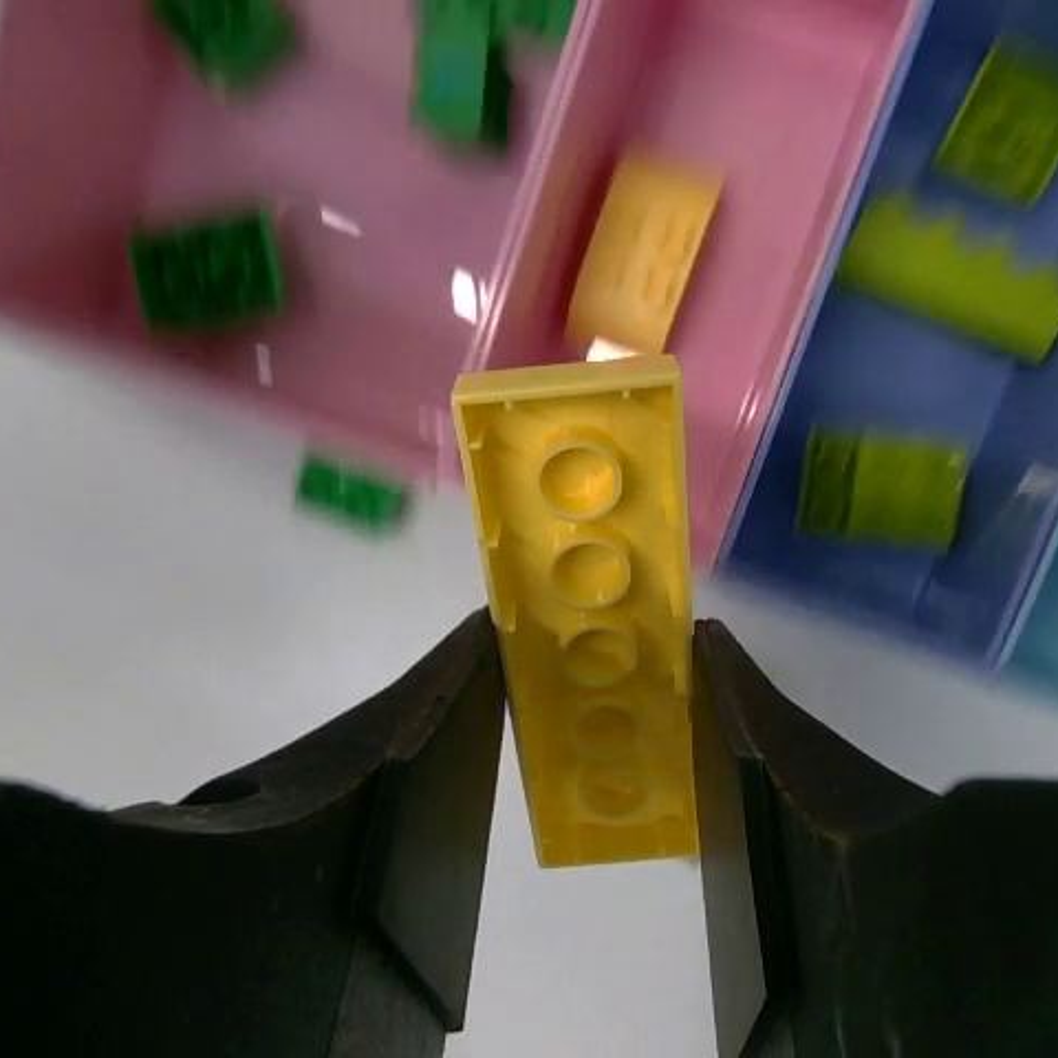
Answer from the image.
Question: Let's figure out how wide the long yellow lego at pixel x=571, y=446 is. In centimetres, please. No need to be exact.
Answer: 3

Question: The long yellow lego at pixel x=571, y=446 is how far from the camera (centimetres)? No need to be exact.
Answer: 12

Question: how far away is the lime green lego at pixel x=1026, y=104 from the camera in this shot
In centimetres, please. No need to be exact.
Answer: 24

